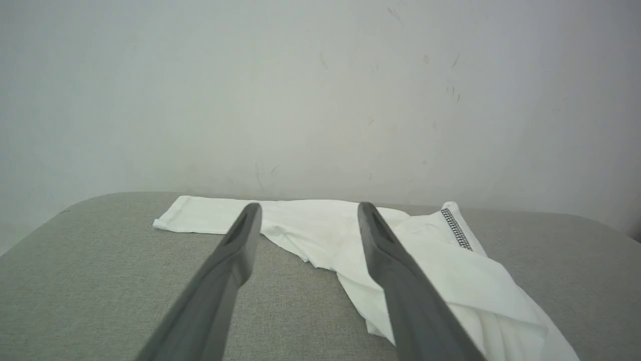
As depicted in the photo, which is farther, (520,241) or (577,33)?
(577,33)

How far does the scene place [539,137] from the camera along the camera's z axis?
57.0cm

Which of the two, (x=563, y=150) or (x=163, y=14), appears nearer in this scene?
(x=163, y=14)

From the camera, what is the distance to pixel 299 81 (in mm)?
476

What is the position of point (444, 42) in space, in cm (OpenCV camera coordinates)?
(24.2, -28.7, 45.9)

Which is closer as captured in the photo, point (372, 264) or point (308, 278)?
point (372, 264)

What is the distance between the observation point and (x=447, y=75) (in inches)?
19.24

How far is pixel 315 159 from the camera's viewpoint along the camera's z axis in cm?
55.9

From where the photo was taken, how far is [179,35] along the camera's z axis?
16.64 inches

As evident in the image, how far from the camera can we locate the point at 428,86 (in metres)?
0.498

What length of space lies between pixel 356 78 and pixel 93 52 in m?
0.491

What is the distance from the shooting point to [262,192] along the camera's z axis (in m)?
0.593

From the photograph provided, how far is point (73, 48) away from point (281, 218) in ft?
1.628

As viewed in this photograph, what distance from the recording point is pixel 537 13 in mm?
441

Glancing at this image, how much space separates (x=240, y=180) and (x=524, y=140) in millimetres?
685

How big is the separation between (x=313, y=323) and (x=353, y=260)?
8.3cm

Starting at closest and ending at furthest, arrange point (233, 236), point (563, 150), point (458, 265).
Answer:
point (233, 236), point (458, 265), point (563, 150)

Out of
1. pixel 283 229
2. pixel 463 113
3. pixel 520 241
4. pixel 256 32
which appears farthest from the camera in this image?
pixel 463 113

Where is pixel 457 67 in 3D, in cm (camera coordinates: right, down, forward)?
(27.9, -25.2, 48.3)

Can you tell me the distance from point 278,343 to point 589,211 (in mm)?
989

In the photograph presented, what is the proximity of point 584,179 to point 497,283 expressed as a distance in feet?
2.498

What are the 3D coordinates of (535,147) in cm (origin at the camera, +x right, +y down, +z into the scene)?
(53.3, -11.0, 58.3)

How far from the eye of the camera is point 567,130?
1.856 feet
